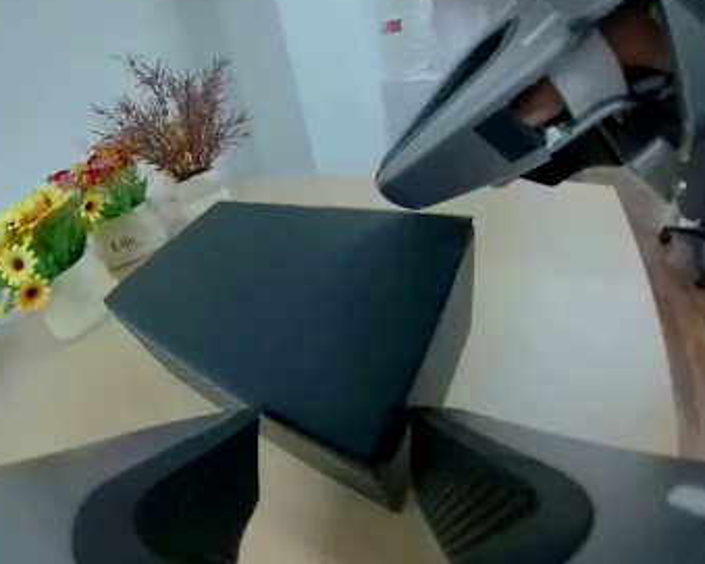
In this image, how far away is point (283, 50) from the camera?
2.651 ft

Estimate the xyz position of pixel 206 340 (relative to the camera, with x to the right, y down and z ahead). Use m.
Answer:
(-0.060, 0.025, 0.121)

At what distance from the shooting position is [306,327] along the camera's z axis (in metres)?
0.12

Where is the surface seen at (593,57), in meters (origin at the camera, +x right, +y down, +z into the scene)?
(0.068, -0.061, 0.063)

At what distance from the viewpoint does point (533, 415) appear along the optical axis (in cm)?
17.5

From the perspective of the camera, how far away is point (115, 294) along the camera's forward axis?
14.9cm

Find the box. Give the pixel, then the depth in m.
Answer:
(296, 309), 0.122 m

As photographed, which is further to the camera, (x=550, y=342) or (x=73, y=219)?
(x=73, y=219)

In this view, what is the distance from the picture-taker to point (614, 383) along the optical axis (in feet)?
0.57

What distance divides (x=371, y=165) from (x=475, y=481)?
1376mm

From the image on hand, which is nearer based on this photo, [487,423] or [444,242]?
[487,423]

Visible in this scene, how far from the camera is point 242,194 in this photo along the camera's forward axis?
602mm

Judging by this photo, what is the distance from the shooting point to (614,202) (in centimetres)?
34.2

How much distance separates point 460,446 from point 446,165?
91 mm

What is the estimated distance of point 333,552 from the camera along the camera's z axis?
13.3 cm

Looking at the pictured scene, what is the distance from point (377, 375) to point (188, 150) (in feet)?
1.68

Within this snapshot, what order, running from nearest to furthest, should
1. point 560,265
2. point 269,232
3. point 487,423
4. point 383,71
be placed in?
point 487,423 → point 269,232 → point 560,265 → point 383,71

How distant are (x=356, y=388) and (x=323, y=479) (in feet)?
0.34
